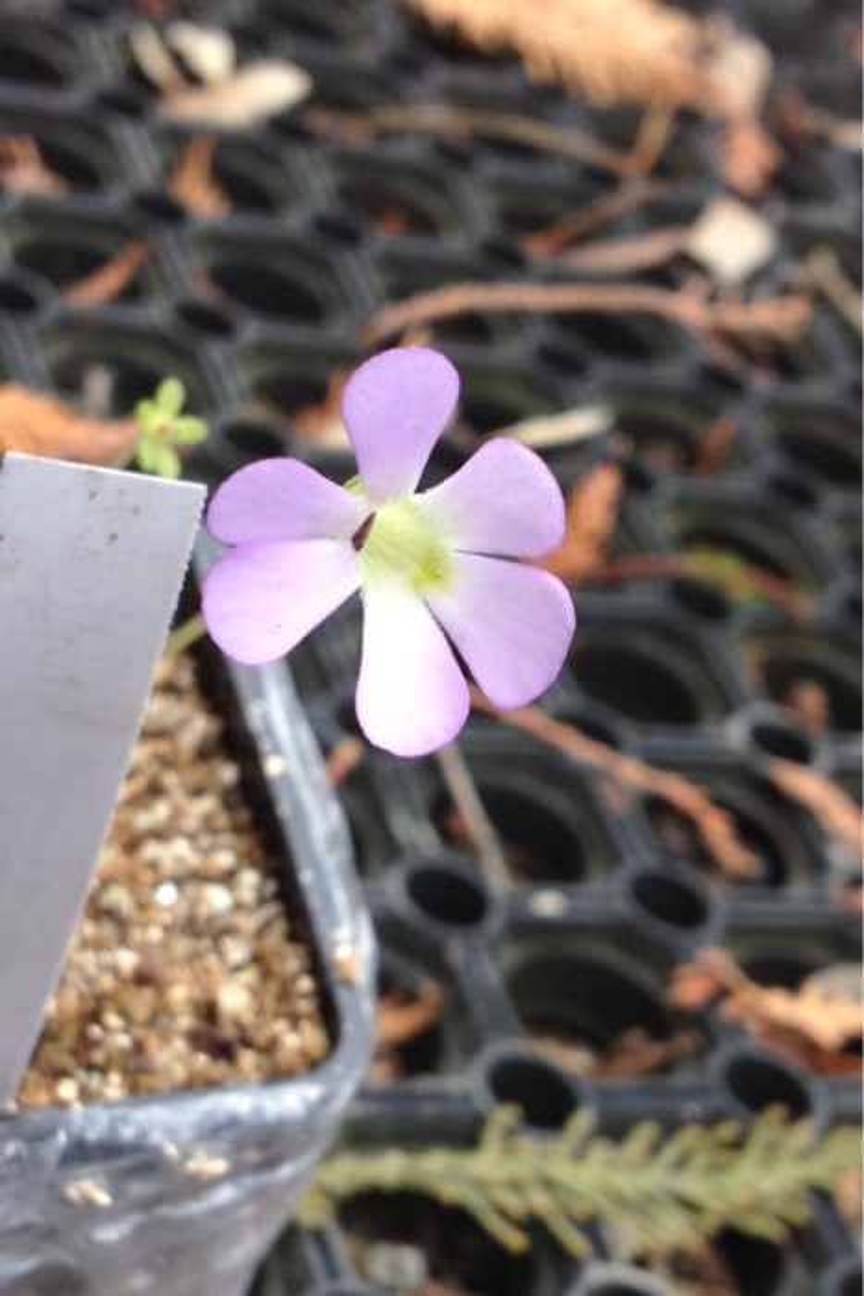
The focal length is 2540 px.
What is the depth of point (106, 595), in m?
0.172
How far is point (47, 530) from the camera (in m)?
0.169
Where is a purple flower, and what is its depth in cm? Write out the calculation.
Pixel: (400, 561)
Edges: (259, 461), (559, 669)
Size in pixels = √((559 - 259)² + (669 - 461)²) = 365 px
True size ≈ 2.4 cm
Distance = focal length · true size / size in pixels = 2540 · 2.4 / 365 = 16.7 cm
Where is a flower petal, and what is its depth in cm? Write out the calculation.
Pixel: (407, 676)
Edges: (389, 585), (422, 754)
Size in pixels = √((422 - 389)² + (754 - 585)²) = 172 px
True size ≈ 1.1 cm
Distance = focal length · true size / size in pixels = 2540 · 1.1 / 172 = 16.2 cm
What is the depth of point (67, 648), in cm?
17.3
